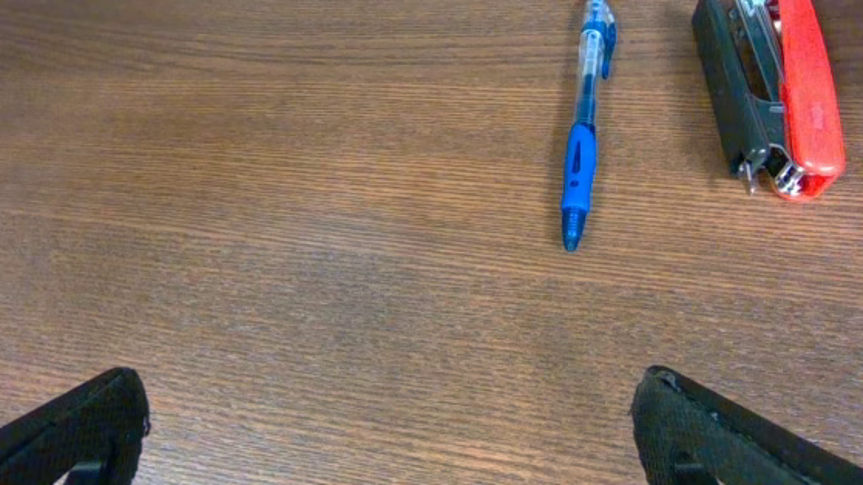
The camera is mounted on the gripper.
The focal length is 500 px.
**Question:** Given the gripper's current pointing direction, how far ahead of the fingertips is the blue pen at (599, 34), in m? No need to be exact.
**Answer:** 0.18 metres

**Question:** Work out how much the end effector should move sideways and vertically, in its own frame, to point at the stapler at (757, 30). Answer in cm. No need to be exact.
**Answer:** 15 centimetres to the right, then 5 centimetres up

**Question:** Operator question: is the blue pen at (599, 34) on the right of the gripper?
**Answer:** yes

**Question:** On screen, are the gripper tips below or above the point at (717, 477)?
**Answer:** above

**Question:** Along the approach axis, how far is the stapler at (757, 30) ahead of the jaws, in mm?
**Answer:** 150 millimetres

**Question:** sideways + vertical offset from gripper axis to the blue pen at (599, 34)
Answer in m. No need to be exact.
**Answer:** 0.10 metres to the right, then 0.05 metres up

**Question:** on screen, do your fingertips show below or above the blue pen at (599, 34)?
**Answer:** below

